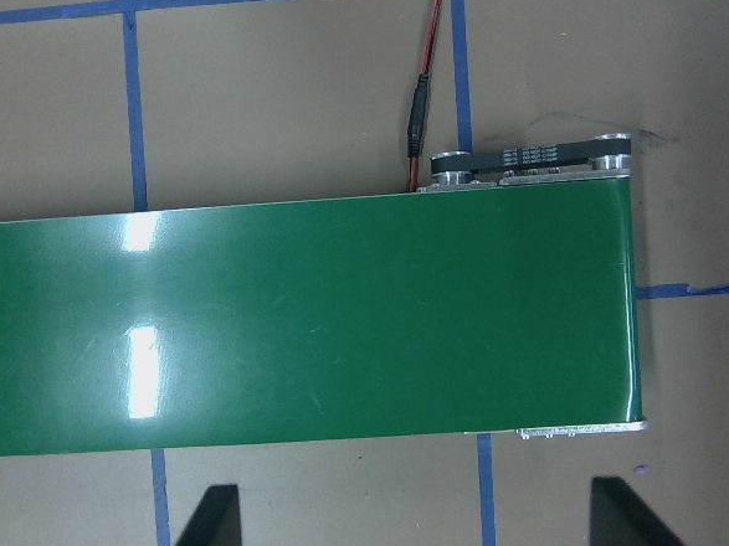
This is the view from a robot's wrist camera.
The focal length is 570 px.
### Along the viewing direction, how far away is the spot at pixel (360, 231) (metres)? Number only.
0.355

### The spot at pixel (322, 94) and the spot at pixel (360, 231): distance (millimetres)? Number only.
127

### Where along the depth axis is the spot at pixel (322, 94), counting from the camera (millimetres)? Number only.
421

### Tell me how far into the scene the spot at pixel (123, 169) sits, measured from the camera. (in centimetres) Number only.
42.8

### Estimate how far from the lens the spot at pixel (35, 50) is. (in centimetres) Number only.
43.0

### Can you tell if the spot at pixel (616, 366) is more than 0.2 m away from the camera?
Yes

